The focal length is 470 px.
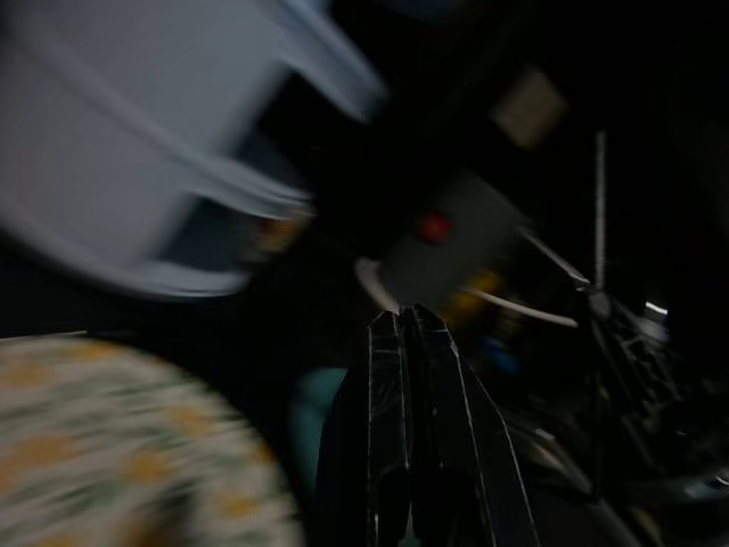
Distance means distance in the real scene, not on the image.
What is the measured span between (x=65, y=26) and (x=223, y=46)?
0.08m

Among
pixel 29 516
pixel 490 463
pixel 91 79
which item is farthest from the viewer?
pixel 91 79

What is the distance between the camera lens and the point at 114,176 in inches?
10.86

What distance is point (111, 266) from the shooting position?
0.30 meters

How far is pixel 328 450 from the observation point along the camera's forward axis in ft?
0.24

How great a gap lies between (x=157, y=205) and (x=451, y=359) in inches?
10.24

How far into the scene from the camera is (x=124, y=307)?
1.000ft

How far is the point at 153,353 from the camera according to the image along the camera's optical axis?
0.29 metres

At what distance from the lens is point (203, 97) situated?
269 millimetres

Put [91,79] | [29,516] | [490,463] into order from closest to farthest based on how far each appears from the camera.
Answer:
[490,463], [29,516], [91,79]

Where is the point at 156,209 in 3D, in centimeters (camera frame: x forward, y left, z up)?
(29.3, 13.2, 3.4)

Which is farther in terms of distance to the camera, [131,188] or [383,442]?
[131,188]

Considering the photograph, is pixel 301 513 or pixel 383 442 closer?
pixel 383 442

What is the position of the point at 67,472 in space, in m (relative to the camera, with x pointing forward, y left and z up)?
(0.189, 0.123, -0.087)

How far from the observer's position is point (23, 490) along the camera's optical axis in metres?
0.17

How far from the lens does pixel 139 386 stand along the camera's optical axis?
248 millimetres

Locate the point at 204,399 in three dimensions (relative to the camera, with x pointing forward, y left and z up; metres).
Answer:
(0.272, 0.096, -0.081)

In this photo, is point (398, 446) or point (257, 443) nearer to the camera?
point (398, 446)

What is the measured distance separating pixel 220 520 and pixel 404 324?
179mm

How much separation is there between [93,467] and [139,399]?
4.8cm

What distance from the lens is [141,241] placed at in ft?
0.99
